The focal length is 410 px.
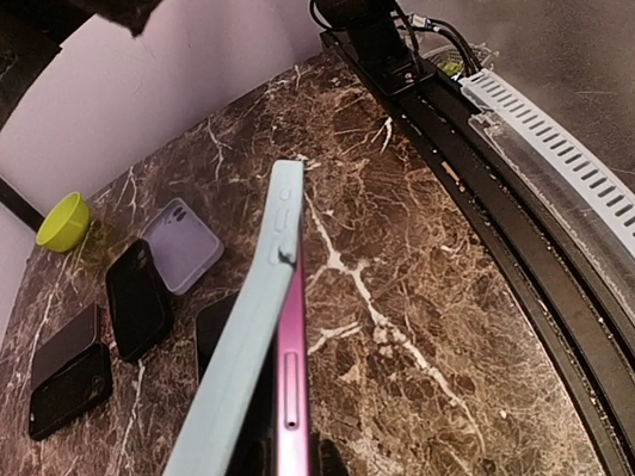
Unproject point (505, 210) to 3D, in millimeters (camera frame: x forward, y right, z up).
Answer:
(298, 147, 21)

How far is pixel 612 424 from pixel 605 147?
0.221 metres

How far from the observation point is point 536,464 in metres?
0.186

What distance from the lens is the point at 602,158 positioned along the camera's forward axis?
27.9 centimetres

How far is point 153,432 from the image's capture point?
310mm

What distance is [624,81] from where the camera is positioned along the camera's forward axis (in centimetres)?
30.9

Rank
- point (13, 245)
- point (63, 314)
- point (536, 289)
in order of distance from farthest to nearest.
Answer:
point (13, 245)
point (63, 314)
point (536, 289)

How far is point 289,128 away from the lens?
20.05 inches

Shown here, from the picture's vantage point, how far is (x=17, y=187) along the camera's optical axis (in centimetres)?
72.6

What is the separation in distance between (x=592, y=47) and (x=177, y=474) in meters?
0.515

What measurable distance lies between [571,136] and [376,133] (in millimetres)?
201

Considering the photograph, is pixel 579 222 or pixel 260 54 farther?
pixel 260 54

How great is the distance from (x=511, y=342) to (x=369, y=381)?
0.322ft

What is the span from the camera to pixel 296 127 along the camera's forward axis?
0.504 meters

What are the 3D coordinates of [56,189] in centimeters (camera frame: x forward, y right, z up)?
(75.8, -56.2, 10.8)

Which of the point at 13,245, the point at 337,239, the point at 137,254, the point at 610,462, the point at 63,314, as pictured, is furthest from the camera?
the point at 13,245

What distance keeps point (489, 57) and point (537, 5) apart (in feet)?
0.506

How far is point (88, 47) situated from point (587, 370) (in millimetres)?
791

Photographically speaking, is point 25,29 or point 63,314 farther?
point 63,314

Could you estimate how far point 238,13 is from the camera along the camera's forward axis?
0.611m

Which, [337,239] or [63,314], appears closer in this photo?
[337,239]

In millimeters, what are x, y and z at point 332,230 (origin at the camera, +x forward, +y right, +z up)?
(368, 13, 6)

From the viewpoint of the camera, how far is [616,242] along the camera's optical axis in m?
0.236
